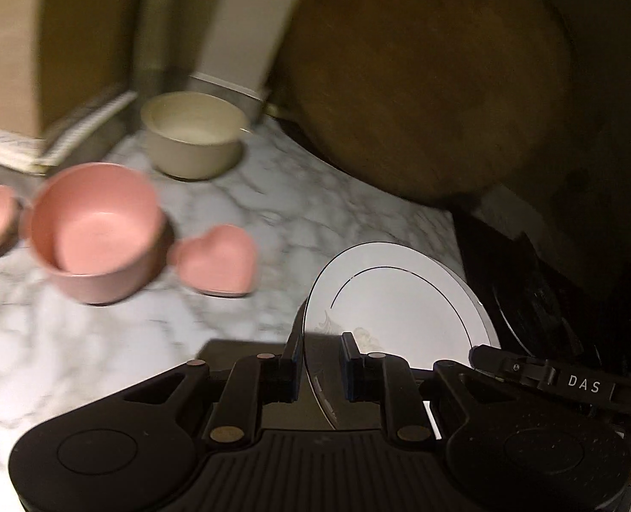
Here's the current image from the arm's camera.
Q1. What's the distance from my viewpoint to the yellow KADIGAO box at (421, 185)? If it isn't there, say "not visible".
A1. not visible

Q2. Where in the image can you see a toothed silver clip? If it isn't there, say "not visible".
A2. not visible

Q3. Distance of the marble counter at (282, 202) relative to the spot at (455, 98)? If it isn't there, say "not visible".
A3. Best guess: 24.8 cm.

